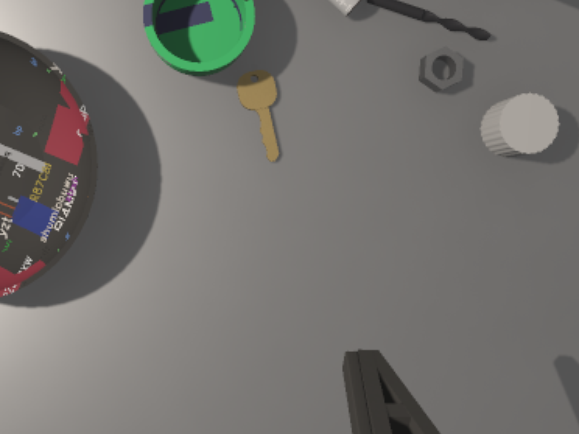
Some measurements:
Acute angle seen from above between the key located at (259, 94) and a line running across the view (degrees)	77 deg
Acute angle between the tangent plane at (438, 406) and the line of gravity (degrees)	90 deg
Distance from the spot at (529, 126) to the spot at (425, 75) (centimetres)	6 centimetres
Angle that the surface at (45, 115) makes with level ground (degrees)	33 deg
